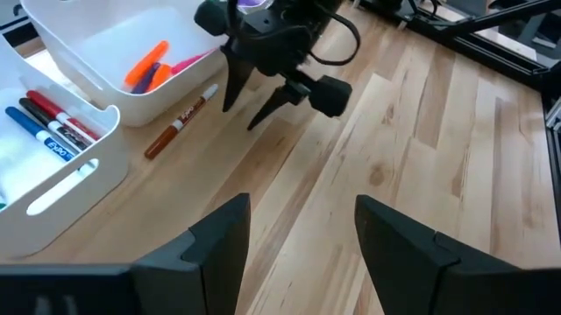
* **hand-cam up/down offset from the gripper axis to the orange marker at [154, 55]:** Up 6 cm
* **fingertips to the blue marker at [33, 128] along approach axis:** 19 cm
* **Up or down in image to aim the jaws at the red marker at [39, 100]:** Up
